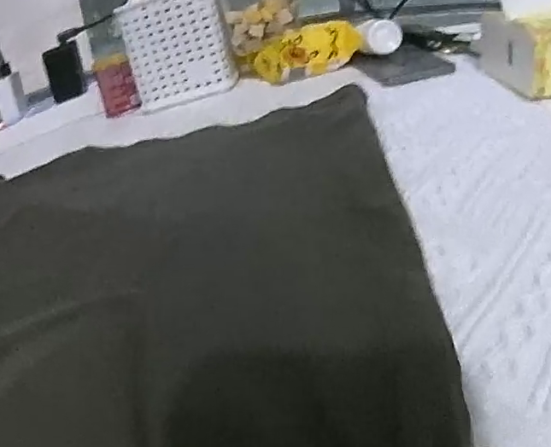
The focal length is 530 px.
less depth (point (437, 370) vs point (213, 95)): Point (437, 370)
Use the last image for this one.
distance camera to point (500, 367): 14.8 cm
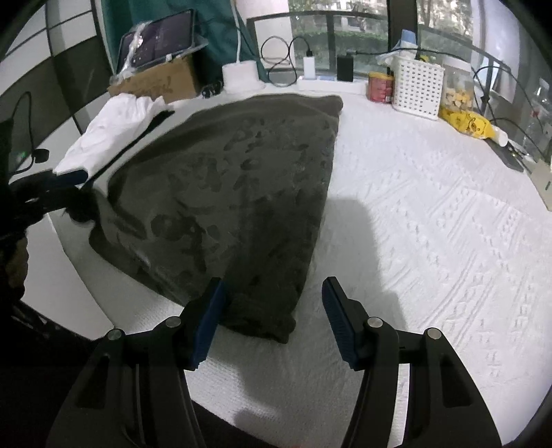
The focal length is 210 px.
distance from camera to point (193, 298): 12.5 cm
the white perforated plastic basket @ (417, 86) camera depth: 25.3 cm
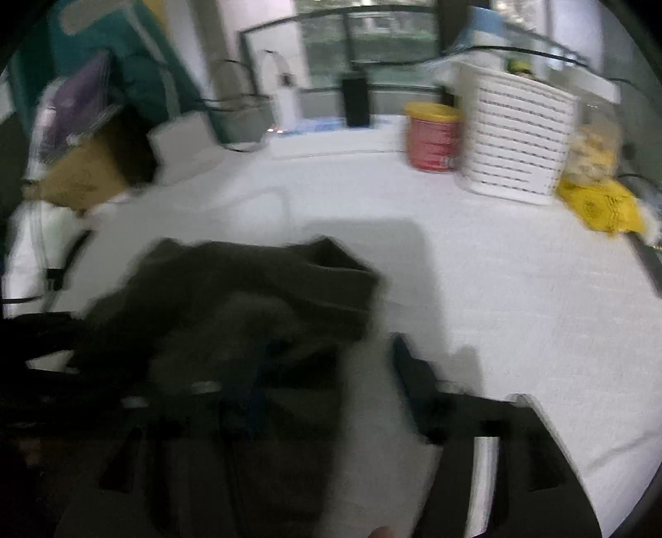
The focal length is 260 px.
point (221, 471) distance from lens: 4.3 cm
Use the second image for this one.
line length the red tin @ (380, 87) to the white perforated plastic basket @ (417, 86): 8.2 cm
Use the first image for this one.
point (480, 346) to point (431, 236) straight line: 6.8 cm
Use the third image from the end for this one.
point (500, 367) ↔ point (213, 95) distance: 41.1 cm
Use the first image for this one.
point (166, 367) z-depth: 18.4 cm
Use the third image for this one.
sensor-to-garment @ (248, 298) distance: 12.7 cm
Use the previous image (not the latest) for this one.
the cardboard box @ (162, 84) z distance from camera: 41.8 cm
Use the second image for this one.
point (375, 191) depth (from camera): 17.8 cm
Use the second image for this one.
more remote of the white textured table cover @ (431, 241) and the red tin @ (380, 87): The red tin
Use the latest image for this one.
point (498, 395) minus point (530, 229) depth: -6.0 cm
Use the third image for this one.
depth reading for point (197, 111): 28.5 cm
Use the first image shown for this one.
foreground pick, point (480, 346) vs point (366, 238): Point (480, 346)
